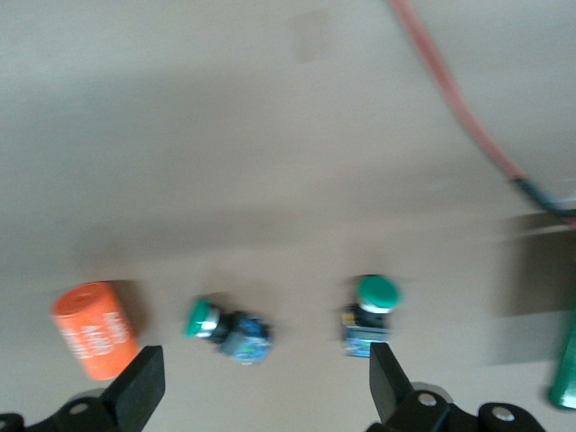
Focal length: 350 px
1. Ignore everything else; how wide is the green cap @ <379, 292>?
~37 mm
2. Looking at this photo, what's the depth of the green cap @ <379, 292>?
~310 mm
